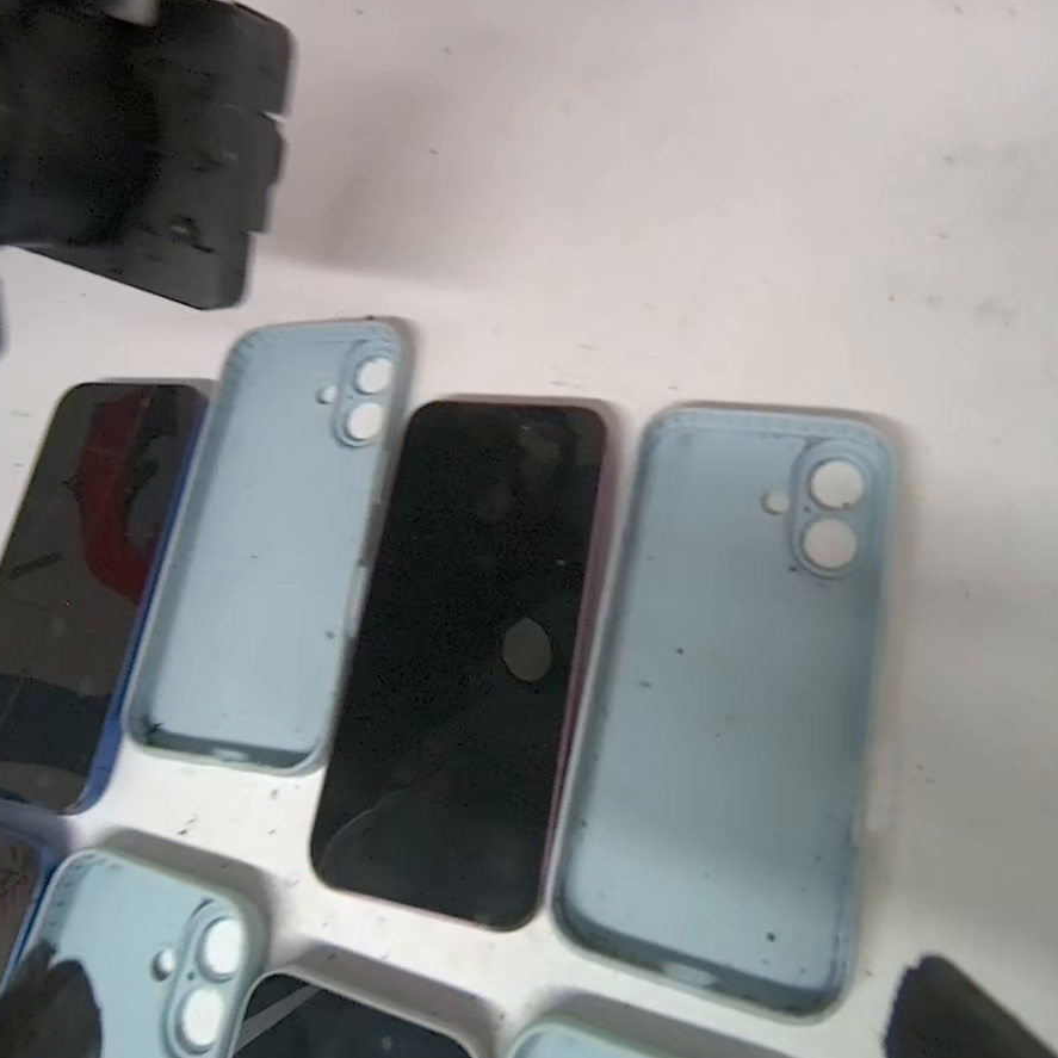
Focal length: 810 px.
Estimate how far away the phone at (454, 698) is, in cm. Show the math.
Real size ~ 14.6 cm
Edges: (419, 907), (504, 403)
Size in the image = sqrt((504 - 419)**2 + (907 - 403)**2) = 511 px
Depth = focal length * real size / size in the image = 810 * 14.6 / 511 = 23.1 cm
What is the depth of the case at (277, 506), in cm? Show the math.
Real size ~ 15.3 cm
Edges: (219, 760), (319, 325)
Size in the image = sqrt((319 - 219)**2 + (760 - 325)**2) = 446 px
Depth = focal length * real size / size in the image = 810 * 15.3 / 446 = 27.8 cm
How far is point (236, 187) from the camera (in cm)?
19.6
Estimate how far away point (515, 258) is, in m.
0.299
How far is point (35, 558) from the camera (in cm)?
29.8
